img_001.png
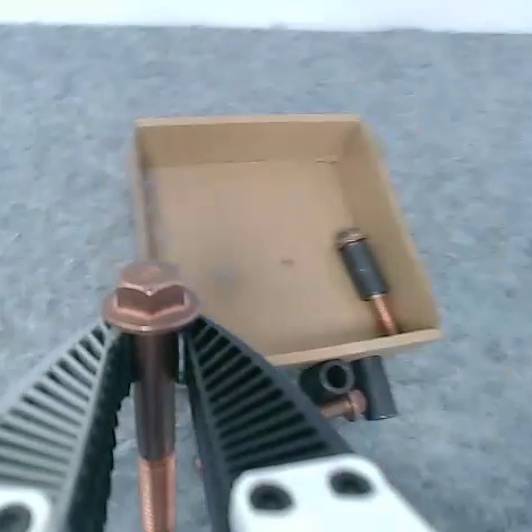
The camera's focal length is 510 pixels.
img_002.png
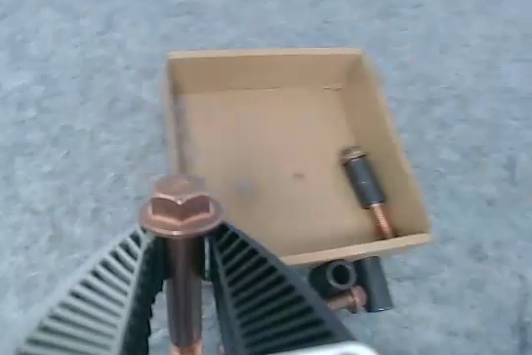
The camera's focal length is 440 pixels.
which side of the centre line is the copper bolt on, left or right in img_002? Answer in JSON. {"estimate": "left"}
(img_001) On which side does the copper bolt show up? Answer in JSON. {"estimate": "left"}
